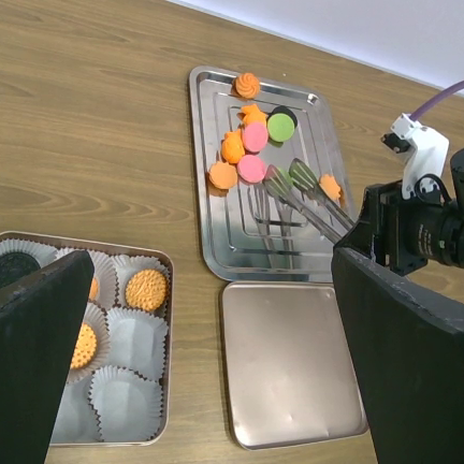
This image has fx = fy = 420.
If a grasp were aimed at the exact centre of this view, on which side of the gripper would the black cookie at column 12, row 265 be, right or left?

left

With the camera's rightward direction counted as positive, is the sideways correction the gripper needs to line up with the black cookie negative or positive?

negative

